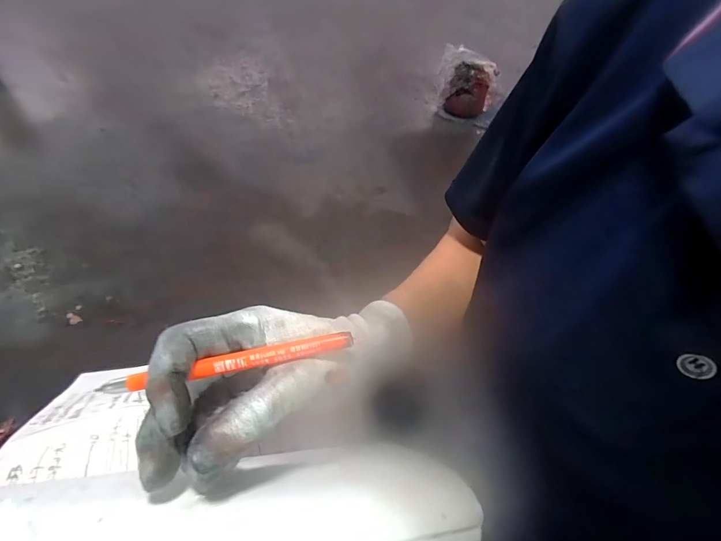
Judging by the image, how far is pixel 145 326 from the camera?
883mm

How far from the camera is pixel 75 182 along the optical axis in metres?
1.196

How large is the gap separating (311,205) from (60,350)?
720 mm

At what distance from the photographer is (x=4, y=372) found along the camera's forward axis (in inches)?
30.24

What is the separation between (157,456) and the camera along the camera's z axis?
7.10 inches

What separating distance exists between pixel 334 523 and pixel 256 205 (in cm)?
108.1

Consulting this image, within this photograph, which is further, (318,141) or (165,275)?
(318,141)

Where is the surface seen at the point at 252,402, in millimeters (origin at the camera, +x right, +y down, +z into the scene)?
(-53, 65, 190)

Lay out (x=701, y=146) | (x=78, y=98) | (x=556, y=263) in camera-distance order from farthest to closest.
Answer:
(x=78, y=98), (x=556, y=263), (x=701, y=146)

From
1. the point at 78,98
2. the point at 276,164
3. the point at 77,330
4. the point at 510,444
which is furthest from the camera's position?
the point at 78,98

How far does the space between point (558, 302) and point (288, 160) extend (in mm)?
1215

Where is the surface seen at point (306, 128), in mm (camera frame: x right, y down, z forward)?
(-206, -540, 1458)

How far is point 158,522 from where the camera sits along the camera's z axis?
177mm

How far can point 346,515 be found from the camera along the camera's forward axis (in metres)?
0.202

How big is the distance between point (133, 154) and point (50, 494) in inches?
50.35

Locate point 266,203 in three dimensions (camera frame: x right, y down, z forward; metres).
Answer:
(-0.292, -0.208, 1.184)

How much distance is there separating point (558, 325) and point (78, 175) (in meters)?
1.430

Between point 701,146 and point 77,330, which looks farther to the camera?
point 77,330

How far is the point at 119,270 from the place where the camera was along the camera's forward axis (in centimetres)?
94.7

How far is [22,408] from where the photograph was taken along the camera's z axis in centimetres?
76.0

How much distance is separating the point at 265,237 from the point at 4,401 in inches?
24.81

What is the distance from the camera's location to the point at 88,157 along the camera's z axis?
1.188 m

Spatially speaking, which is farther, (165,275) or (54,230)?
(54,230)
